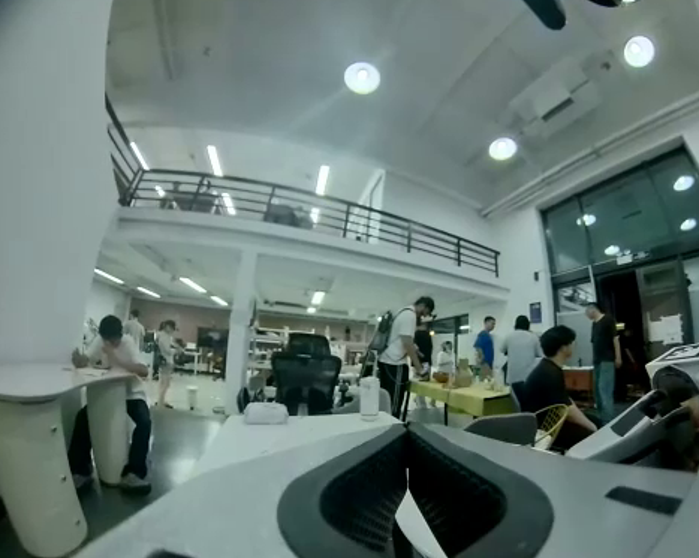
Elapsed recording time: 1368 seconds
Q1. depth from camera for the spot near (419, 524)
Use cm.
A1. 25

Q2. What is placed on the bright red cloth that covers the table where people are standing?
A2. The tablecloth is yellow-green, not red; various small items are on it.

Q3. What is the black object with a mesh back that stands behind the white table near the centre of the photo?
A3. An office chair.

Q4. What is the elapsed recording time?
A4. 1368 seconds.

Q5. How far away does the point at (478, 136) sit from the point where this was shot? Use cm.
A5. 424

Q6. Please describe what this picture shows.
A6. The picture shows a high-ceilinged indoor workspace with a railed mezzanine, where several people stand or sit around tables, seen from behind a dark gripper in the foreground.

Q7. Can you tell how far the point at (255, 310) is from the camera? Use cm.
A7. 344

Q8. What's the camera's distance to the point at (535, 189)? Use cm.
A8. 420

